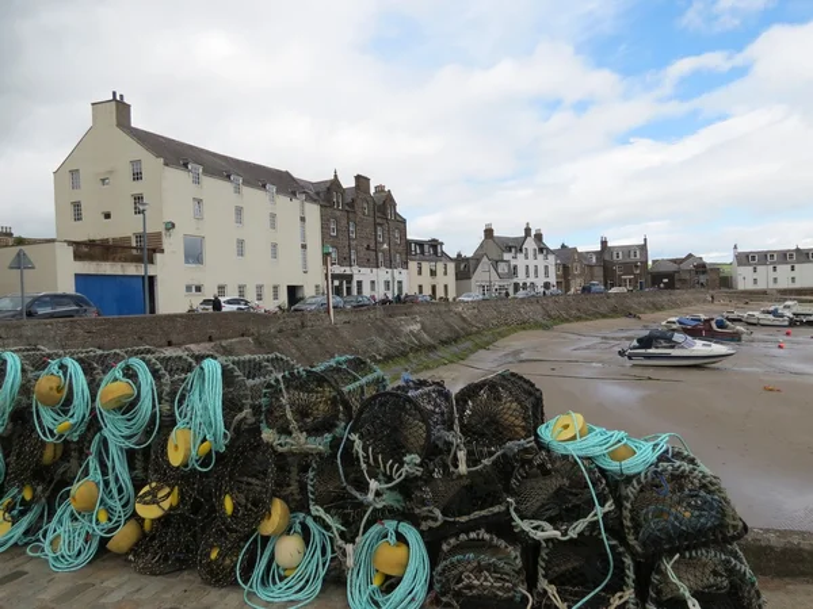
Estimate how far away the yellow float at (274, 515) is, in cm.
364.8
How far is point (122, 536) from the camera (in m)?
4.004
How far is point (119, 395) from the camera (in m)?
4.055
